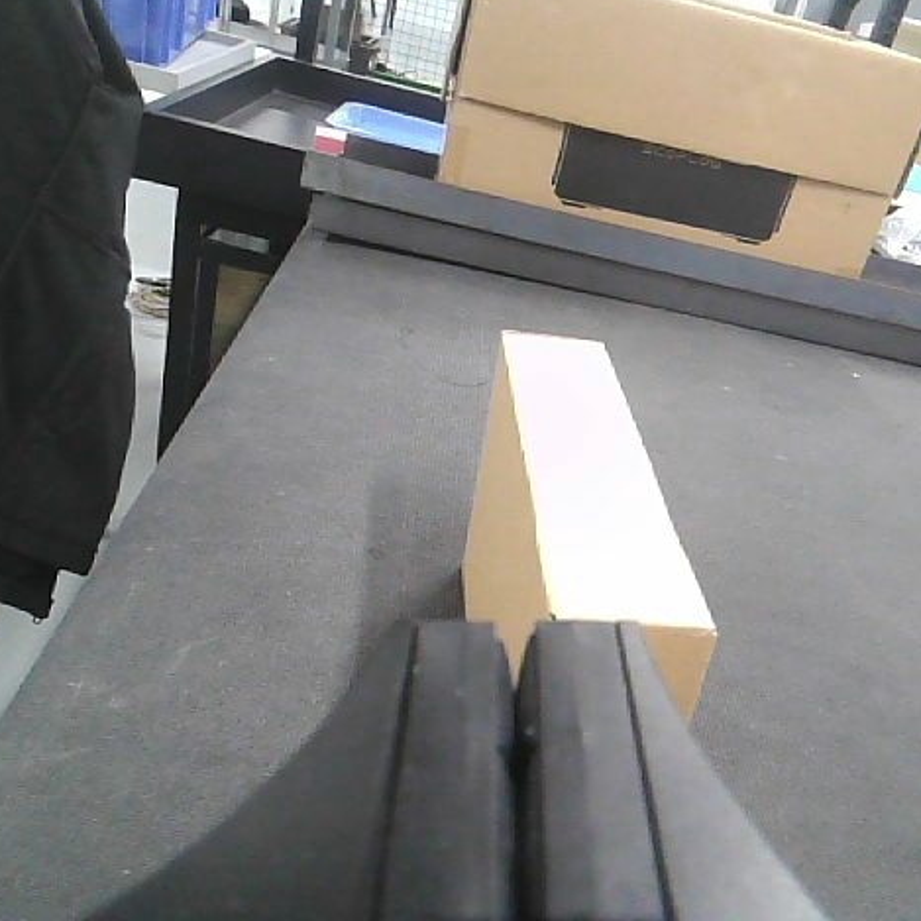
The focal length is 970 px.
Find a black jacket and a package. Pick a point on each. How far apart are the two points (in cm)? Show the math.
Black jacket: pixel (16, 97), depth ≈ 82.6 cm
Package: pixel (635, 105), depth ≈ 96.8 cm
Difference in the image plane ≈ 54.6 cm
Depth difference = 96.8 - 82.6 = 14.2 cm
Total distance = sqrt(difference in the image plane^2 + depth difference^2) = sqrt(54.6^2 + 14.2^2) = 56.4 cm
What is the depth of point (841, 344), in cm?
105.9
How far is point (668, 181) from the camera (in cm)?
101.2
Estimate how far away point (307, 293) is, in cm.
88.0
